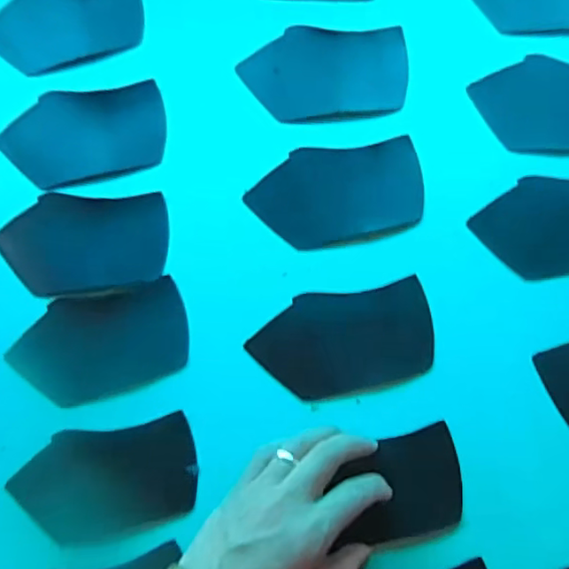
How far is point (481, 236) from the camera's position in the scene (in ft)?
1.418

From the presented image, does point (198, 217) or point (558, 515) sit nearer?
point (558, 515)

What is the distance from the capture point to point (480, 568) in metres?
0.381

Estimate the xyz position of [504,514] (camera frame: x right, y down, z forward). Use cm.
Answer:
(15.1, 15.8, 38.7)

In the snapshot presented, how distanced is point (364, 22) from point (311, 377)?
288 mm

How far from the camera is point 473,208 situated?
0.438m

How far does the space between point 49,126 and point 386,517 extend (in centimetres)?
39.9

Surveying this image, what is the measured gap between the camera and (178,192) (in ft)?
1.615

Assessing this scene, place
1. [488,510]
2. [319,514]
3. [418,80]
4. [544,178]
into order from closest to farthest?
[319,514] → [488,510] → [544,178] → [418,80]

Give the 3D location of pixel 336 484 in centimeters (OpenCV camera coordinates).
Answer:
(3.4, 12.8, 37.7)

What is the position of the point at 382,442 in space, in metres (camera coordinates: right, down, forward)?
(0.069, 0.111, 0.411)

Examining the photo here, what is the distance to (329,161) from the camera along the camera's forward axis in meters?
0.473

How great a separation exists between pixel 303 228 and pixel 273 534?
0.735 ft

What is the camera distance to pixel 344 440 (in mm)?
384

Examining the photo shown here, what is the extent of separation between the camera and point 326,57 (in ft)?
1.624

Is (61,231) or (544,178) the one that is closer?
(544,178)

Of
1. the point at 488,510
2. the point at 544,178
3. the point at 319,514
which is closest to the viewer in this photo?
the point at 319,514

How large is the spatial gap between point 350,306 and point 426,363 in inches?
2.72

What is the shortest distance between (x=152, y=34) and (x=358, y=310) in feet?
0.946

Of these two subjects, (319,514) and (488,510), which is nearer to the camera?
(319,514)

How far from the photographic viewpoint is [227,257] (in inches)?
18.68

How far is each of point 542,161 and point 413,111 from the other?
0.353 feet

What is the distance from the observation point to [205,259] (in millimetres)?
476
